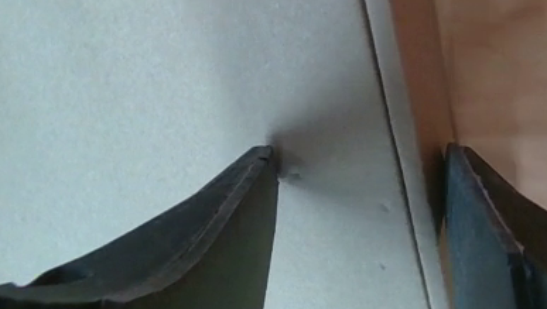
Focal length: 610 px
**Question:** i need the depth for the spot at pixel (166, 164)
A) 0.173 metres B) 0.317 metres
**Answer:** A

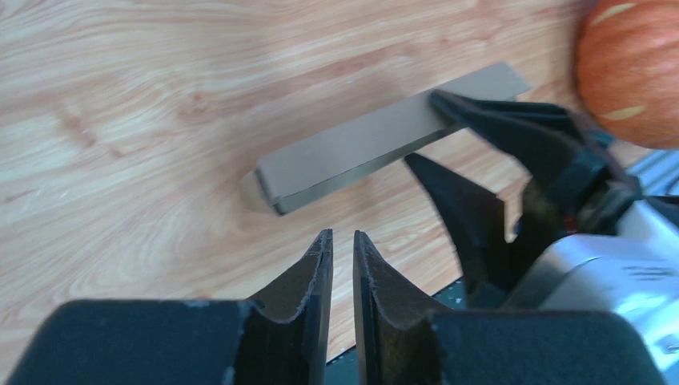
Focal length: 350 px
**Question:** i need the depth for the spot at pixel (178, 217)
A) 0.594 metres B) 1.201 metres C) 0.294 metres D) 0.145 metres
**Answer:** C

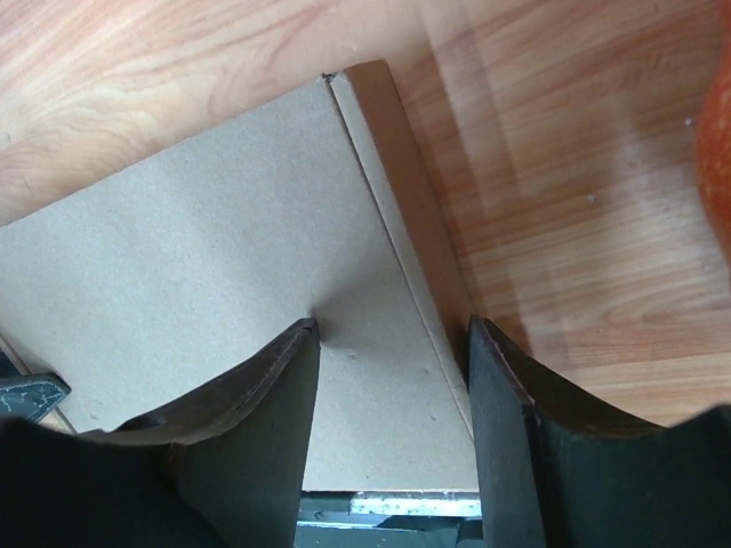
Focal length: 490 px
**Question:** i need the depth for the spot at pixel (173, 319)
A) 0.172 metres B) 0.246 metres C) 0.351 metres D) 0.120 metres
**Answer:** A

